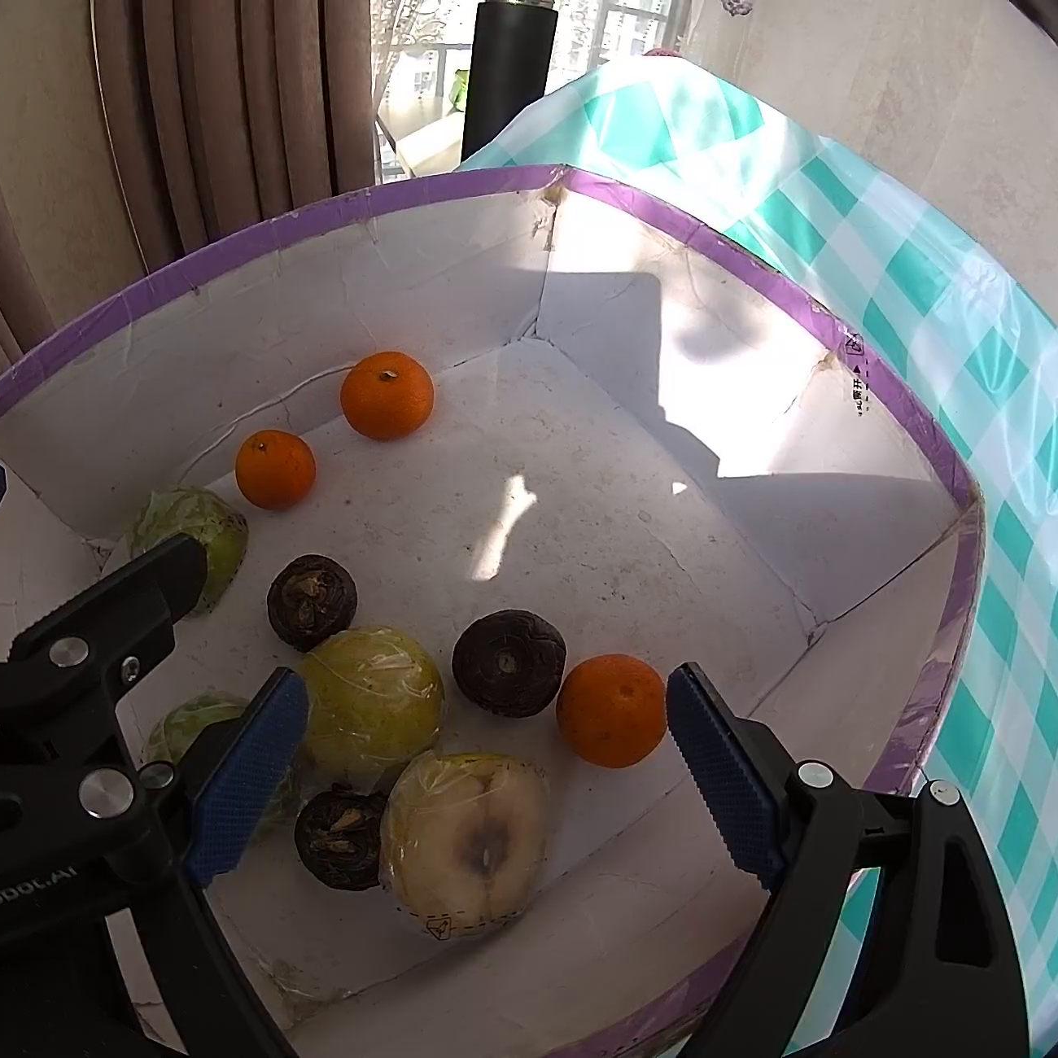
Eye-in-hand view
If the orange at <609, 699> were nudged slightly to the right from the camera's view, would the orange at <609, 699> and the green fruit at <374, 684> end up closer together or further apart? Answer in JSON.
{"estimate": "further apart"}

Were the orange at <609, 699> swapped with the green fruit at <374, 684>, would the orange at <609, 699> move toward the right side of the frame? Answer in JSON.
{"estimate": "no"}

